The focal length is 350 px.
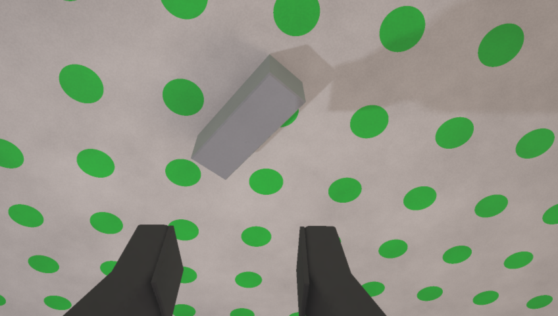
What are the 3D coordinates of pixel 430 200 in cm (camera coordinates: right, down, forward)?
(9.3, 2.6, 21.6)

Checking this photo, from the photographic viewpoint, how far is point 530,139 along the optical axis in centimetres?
19.1

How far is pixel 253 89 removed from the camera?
14.8cm

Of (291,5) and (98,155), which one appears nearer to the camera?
(291,5)

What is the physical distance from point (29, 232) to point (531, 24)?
0.298 metres

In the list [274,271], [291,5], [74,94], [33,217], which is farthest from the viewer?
[274,271]

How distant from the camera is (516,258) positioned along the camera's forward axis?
0.251 m

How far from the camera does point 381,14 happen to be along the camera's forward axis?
15.1 centimetres

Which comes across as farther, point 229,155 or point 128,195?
point 128,195

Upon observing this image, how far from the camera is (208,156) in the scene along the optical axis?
166 mm

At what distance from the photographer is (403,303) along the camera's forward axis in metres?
0.282

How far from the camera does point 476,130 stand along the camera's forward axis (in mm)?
187

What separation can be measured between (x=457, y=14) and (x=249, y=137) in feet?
0.344

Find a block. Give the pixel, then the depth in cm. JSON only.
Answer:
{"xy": [249, 118], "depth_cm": 15.4}

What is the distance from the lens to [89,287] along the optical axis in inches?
10.23

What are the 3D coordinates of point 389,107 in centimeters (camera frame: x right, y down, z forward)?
(5.6, -2.5, 17.8)

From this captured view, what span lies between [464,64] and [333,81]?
0.062 m

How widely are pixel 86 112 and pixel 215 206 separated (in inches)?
3.41
